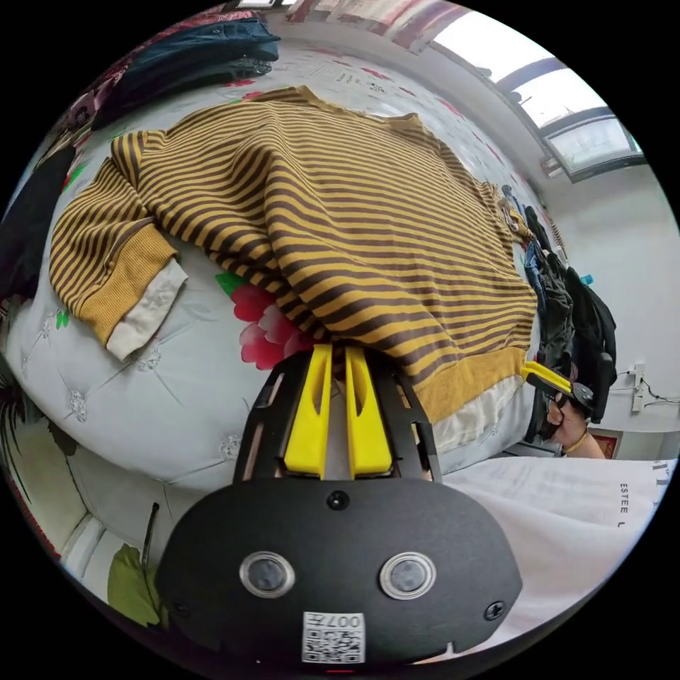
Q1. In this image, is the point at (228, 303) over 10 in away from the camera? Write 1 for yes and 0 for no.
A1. 0

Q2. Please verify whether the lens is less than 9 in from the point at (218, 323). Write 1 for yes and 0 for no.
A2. 1

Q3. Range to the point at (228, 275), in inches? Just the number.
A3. 5.6

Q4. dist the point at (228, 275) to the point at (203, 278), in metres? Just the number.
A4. 0.022

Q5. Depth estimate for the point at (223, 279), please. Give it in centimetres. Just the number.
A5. 14.2

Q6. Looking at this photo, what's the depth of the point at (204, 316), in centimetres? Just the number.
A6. 13.4

